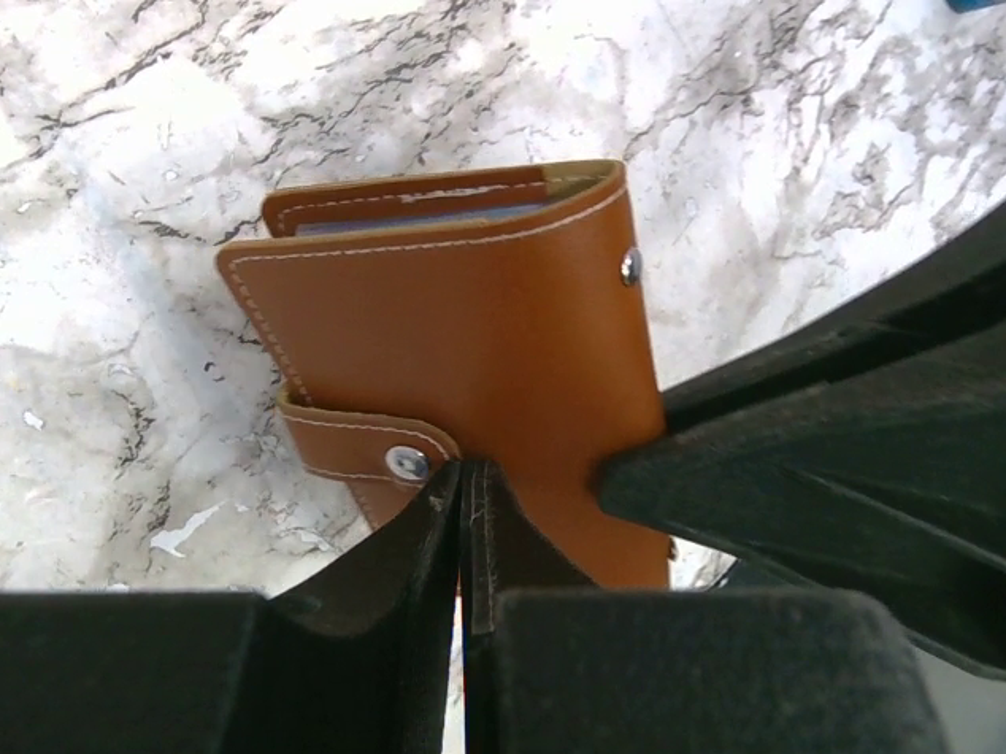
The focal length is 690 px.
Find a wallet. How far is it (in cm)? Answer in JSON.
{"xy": [438, 289], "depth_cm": 11.8}
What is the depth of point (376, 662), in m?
0.051
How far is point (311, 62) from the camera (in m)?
0.177
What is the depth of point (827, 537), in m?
0.130
